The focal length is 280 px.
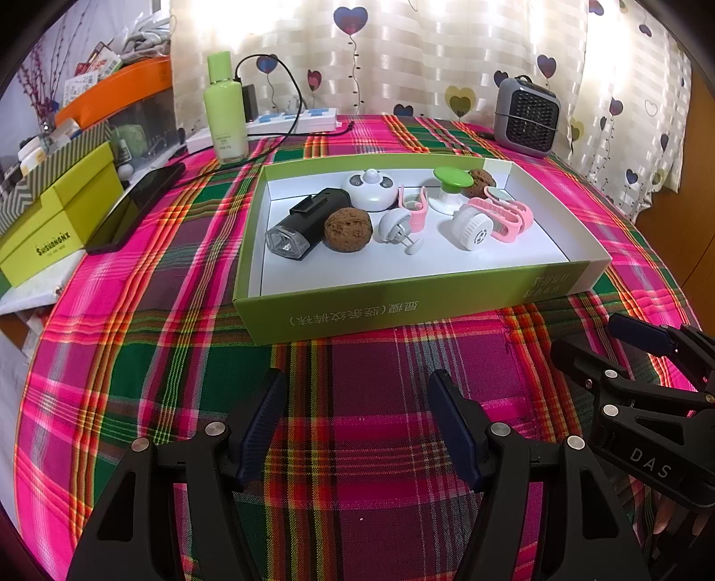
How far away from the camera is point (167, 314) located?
0.146 metres

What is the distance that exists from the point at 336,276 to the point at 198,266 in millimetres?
103

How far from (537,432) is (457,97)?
2.027 feet

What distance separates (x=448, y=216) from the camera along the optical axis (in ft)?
0.672

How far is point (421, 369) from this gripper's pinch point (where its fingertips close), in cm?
3.1

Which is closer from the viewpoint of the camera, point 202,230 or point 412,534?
point 412,534

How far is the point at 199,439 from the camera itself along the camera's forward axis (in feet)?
0.214

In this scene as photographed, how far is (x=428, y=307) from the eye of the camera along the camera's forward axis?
0.130 m

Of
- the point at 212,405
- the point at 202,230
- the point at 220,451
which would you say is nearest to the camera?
the point at 220,451

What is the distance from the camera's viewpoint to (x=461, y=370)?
126 millimetres

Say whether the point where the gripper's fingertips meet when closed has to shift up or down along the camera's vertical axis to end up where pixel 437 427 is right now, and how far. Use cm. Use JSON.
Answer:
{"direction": "down", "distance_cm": 1.9}

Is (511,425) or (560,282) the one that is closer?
(511,425)

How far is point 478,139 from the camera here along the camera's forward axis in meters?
0.377

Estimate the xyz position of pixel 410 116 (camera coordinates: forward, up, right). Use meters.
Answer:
(0.440, 0.365, 0.105)

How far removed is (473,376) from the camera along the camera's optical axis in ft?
0.405

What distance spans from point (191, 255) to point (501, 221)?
23.3cm

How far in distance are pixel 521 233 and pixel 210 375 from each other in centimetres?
24.3

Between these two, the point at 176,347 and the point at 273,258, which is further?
the point at 273,258

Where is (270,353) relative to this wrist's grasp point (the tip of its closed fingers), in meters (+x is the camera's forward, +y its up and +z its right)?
(0.001, 0.010, -0.043)

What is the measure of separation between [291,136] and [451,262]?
322mm

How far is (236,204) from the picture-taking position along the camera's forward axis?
0.726ft

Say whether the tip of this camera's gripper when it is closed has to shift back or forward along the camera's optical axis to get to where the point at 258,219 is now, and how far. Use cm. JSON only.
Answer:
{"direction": "forward", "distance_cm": 3.8}

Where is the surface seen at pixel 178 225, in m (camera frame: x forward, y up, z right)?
(0.209, 0.073, -0.166)

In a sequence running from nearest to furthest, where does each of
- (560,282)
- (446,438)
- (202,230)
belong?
(446,438), (560,282), (202,230)

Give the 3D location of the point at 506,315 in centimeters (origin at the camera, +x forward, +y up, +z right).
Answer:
(14.5, -0.7, 8.8)

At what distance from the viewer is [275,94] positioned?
0.429 metres

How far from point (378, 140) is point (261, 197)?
0.228 m
